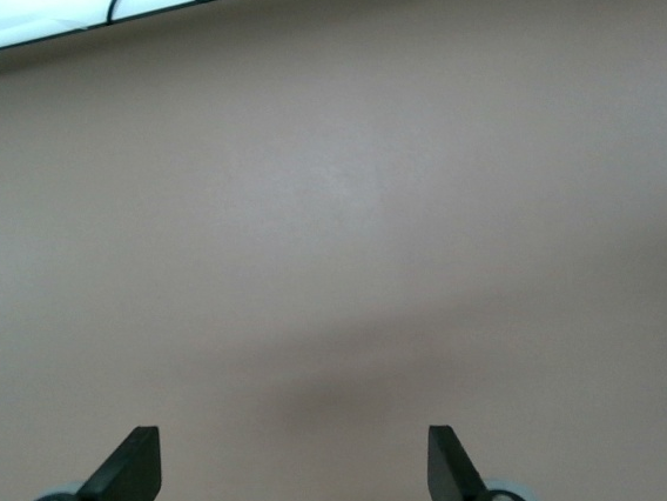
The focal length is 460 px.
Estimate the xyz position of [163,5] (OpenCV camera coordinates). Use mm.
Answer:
(-225, -324, 600)

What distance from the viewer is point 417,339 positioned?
600 mm

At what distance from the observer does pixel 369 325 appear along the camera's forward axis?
1.978 feet

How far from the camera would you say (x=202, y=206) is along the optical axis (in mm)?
605

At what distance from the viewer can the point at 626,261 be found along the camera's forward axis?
59.0cm

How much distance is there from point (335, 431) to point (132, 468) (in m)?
0.515

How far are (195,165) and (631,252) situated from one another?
0.579 metres

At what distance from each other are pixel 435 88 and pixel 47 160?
0.528 metres

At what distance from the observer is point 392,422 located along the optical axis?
602 mm

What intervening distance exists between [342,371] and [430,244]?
204 mm

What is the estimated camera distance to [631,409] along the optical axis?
1.943 ft

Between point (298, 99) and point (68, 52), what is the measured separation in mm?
319

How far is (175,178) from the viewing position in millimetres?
605

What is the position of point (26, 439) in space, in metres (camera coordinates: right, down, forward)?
(-0.432, 0.265, 0.620)

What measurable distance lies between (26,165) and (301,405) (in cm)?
49.7

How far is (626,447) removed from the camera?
593 millimetres

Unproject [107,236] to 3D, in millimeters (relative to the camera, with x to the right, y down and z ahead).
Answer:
(-307, -18, 610)

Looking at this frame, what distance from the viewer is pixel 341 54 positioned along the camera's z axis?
1.952 feet
